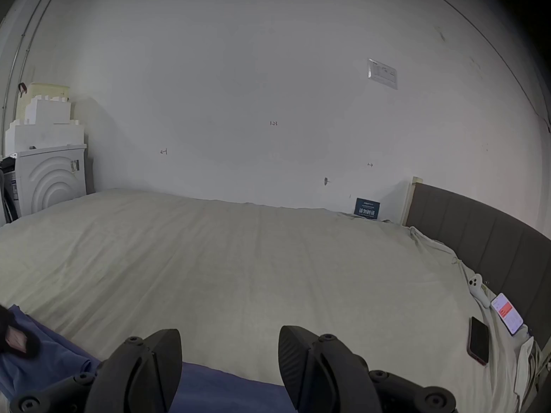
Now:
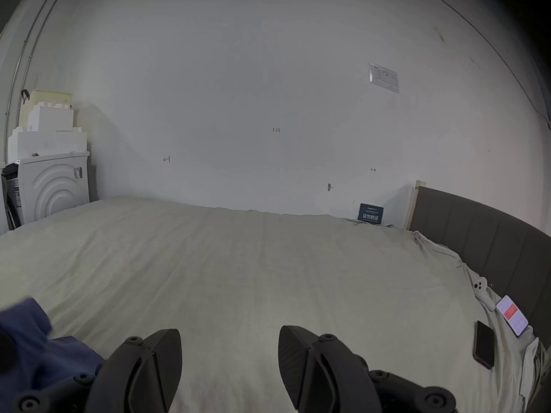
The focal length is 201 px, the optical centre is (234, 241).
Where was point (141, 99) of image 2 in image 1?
[139, 91]
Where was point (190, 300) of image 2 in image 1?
[186, 289]
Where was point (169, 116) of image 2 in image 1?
[166, 109]
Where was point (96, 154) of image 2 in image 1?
[93, 146]
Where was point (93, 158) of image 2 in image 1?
[90, 151]
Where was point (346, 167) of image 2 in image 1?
[343, 162]
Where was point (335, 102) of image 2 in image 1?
[334, 97]
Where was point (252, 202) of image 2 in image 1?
[249, 195]
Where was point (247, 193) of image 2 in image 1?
[243, 186]
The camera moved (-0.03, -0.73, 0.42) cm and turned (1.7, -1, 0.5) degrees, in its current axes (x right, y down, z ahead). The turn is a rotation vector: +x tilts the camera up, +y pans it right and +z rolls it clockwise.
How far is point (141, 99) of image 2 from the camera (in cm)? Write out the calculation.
In image 1: (139, 91)
Lens distortion: too large to triangulate
Estimated depth ≈ 99.5 cm
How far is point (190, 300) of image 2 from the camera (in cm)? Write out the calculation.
In image 1: (186, 289)
Lens distortion: small
Corrected for the turn = (186, 289) rotated by (-1.7, 1, -0.5) degrees = (190, 296)
Shift in y = 296 - 300 = -4 px, too small to triangulate
Estimated depth ≈ 34.7 cm
